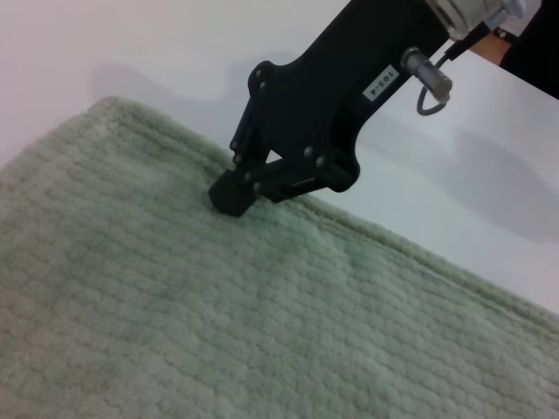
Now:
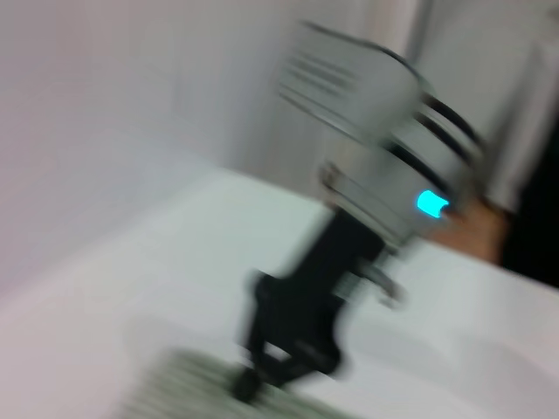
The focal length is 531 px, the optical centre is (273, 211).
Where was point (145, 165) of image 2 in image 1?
out of view
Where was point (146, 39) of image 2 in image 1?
out of view
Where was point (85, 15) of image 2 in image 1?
out of view
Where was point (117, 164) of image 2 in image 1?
out of view
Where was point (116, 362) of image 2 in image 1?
[16, 95]
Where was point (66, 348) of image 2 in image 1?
out of view
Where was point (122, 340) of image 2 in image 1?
[27, 69]
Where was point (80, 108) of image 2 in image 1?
out of view
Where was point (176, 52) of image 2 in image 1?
out of view
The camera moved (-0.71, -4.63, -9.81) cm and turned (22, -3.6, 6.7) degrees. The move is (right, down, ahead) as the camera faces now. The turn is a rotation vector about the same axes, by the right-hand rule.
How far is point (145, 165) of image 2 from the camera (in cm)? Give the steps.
Same point in image 1: out of view, so can't triangulate
Depth by eye ≈ 64.2 cm
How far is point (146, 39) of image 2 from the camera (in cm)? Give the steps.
Same point in image 1: out of view, so can't triangulate
Depth by eye ≈ 58.3 cm
